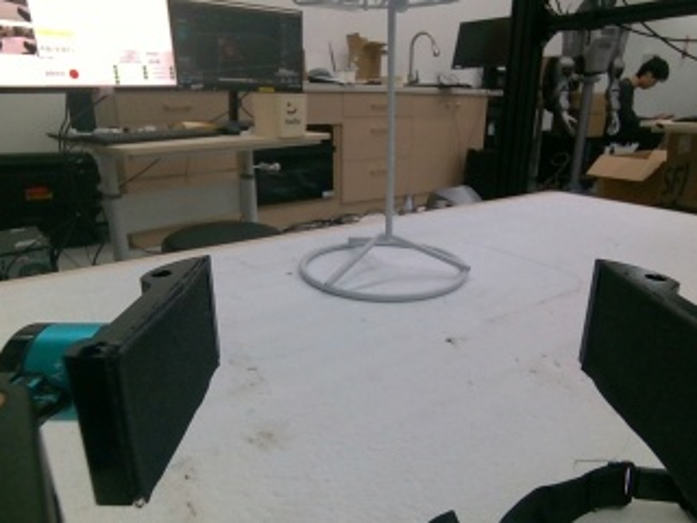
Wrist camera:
How much distance separates the camera from pixel (162, 31)?
1) 530 mm
2) 926 mm
3) 1618 mm
3) 1618 mm
What's the range from the camera to pixel (467, 430)?
1) 204 mm
2) 416 mm
1) 204 mm
Looking at this photo, is pixel (534, 487) or pixel (262, 410) farther from where the picture was taken?
1) pixel (262, 410)
2) pixel (534, 487)
1) pixel (262, 410)
How far back from the lens is pixel (467, 136)?
1) 1996 mm
2) 6145 mm
3) 3502 mm
4) 1137 mm
3) 3502 mm
Compute the depth of pixel (486, 27) in camera coordinates.
1) 26436 mm
2) 6662 mm
3) 3344 mm
4) 13271 mm
3) 3344 mm
